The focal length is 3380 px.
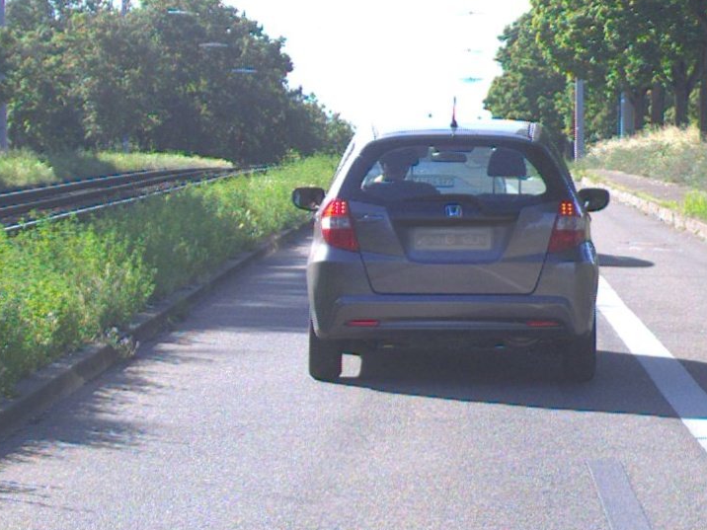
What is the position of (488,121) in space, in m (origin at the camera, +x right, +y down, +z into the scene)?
(0.75, -0.79, 18.89)

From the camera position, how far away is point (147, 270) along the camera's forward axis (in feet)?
77.5

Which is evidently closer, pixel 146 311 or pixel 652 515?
pixel 652 515

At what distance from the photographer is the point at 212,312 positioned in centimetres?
2545

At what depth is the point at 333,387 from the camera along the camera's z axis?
18707mm

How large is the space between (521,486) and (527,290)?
4519 millimetres

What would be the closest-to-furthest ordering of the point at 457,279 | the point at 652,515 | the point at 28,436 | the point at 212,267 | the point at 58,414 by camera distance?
the point at 652,515 → the point at 28,436 → the point at 58,414 → the point at 457,279 → the point at 212,267

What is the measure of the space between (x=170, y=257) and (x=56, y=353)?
7789 millimetres

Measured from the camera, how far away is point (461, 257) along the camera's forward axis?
724 inches

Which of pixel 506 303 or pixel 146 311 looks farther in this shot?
pixel 146 311

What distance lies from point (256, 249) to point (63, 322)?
47.4 feet

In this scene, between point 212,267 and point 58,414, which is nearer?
point 58,414

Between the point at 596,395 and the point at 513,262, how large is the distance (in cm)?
88

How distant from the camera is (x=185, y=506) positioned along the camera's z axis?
1331 cm

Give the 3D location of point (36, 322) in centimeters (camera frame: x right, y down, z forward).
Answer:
(-158, 28, 1696)

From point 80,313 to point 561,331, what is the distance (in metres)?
2.91

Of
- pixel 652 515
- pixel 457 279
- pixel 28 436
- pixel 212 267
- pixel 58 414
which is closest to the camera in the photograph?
pixel 652 515

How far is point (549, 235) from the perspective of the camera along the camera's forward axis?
1843cm

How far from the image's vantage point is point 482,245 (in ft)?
60.1

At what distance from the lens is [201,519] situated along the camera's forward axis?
41.8 feet

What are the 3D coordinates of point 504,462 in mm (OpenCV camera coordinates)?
(660, 863, 14905)

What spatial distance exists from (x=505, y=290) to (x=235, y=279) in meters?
10.3

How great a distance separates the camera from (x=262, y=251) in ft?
109
